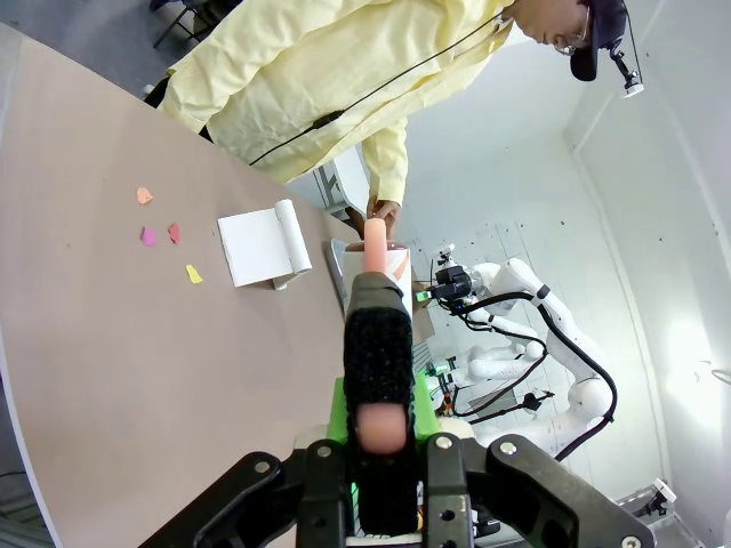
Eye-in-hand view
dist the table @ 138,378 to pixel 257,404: 19.4 centimeters
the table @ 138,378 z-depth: 32.7 centimeters
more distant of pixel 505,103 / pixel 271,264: pixel 505,103
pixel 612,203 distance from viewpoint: 322.0 centimeters
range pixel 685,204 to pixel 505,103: 178.2 centimeters
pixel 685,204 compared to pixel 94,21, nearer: pixel 94,21
